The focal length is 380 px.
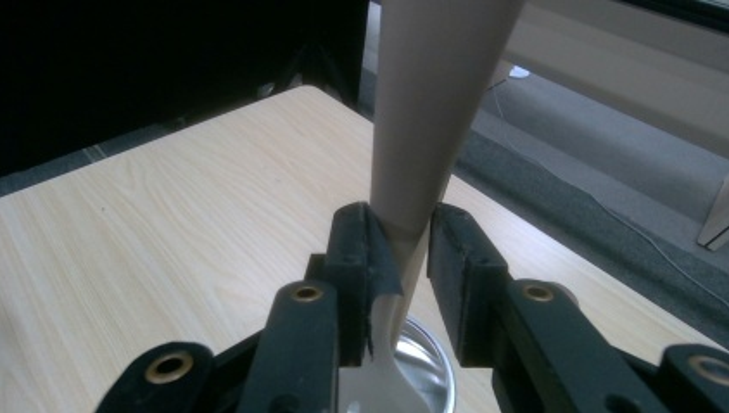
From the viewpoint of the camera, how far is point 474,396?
342mm

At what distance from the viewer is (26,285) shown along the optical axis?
1.233 ft

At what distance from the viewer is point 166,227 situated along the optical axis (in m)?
0.439

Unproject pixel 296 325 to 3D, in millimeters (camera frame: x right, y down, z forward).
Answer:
(-11, 19, 61)

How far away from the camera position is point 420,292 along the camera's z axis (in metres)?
0.410

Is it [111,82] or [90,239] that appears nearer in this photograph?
[90,239]

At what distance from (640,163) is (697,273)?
622mm

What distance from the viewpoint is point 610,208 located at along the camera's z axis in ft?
5.119

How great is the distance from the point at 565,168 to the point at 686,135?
17.81 inches

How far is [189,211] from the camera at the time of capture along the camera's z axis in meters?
0.458

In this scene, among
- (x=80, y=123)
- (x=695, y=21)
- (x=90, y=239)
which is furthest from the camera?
(x=695, y=21)

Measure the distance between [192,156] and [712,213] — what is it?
1962 millimetres

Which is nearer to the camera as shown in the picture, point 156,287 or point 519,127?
point 156,287

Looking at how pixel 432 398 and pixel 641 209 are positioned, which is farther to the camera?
pixel 641 209

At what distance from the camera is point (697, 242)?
4.821 ft

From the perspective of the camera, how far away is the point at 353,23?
4.838ft

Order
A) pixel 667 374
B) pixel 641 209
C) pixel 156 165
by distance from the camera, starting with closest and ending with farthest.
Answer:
1. pixel 667 374
2. pixel 156 165
3. pixel 641 209

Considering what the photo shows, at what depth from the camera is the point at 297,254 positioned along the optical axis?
1.408ft

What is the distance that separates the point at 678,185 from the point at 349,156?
1842 mm

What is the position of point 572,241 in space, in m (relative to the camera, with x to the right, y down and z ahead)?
(0.794, 0.132, 1.427)

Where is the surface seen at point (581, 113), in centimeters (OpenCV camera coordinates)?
(118.0, -50.8, 203.5)

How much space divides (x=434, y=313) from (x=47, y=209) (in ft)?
1.523

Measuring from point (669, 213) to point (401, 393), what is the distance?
194.4 cm
